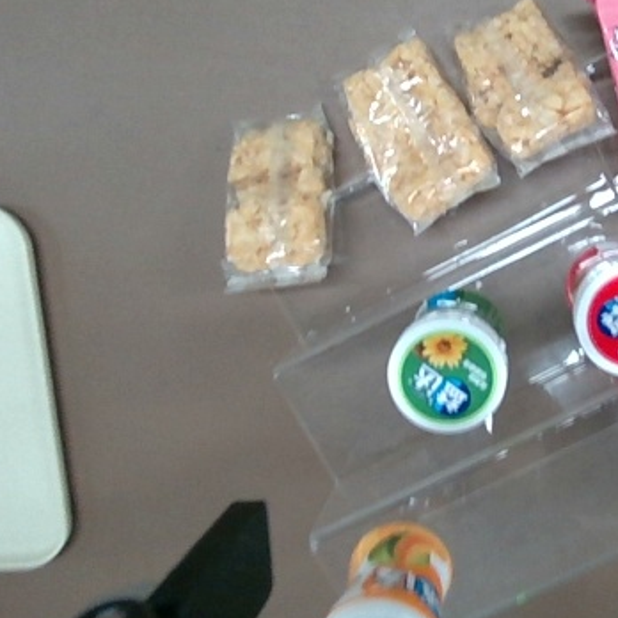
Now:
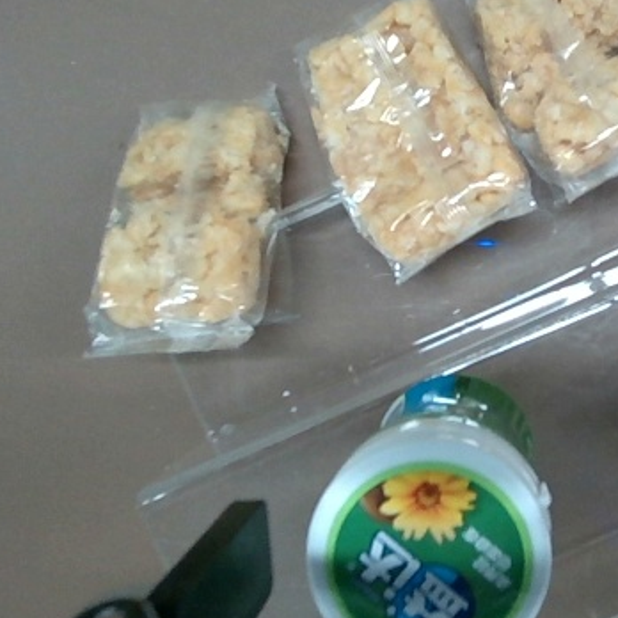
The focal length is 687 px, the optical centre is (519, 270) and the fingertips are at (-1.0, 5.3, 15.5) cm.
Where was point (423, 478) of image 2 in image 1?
[442, 337]
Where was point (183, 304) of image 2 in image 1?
[284, 256]
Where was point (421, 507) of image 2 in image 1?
[441, 351]
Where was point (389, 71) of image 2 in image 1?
[399, 94]
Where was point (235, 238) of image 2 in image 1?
[311, 213]
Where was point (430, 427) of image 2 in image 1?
[444, 313]
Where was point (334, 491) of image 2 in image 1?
[400, 345]
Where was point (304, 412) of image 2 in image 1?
[361, 320]
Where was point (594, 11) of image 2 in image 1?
[532, 46]
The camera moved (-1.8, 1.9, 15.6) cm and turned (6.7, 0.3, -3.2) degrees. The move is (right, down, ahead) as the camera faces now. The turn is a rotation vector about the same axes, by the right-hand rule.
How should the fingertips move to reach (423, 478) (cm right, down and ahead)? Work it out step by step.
Same point in image 1: (442, 337)
Lens distortion: small
Without the rotation = (442, 337) rotated by (-6.7, -0.3, 3.2) degrees = (431, 415)
Shift in y = 415 - 478 = -63 px
Pixels from centre = 415 - 270 = 145 px
Depth = (focal length * move down - pixels from centre * move ahead) / shift = (687 * 1.9 - 145 * 15.6) / (-63) = (1305.3 - 2262) / (-63) = -956.7 / (-63) = 15.2 cm
Right of the camera = (x - centre x) * depth / focal length = (423 - 519) * 15.2 / 687 = -2.1 cm
Down from the camera = (y - centre y) * depth / focal length = (478 - 270) * 15.2 / 687 = 4.6 cm
From the fingertips = (right, down, depth) - fingertips = (-2.1, 4.6, 15.2) - (-1.0, 5.3, 15.5) = (-1.1, -0.7, -0.3) cm
If I closed now, would that point be between the fingertips? yes
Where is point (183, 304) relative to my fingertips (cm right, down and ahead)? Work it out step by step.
Same point in image 1: (284, 256)
Lens distortion: small
Without the rotation = (284, 256) rotated by (-6.7, -0.3, 3.2) degrees = (278, 323)
Shift in x = 278 - 183 = 95 px
Pixels from centre = 278 - 519 = -241 px
Depth = (focal length * move right - pixels from centre * move ahead) / shift = (687 * (-1.8) - (-241) * 15.6) / 95 = (-1236.6 - (-3759.6)) / 95 = 2523 / 95 = 26.6 cm
Right of the camera = (x - centre x) * depth / focal length = (183 - 519) * 26.6 / 687 = -13.0 cm
Down from the camera = (y - centre y) * depth / focal length = (304 - 270) * 26.6 / 687 = 1.3 cm
From the fingertips = (right, down, depth) - fingertips = (-13.0, 1.3, 26.6) - (-1.0, 5.3, 15.5) = (-12.0, -4.0, 11.1) cm
If I closed now, would that point be between the fingertips? no
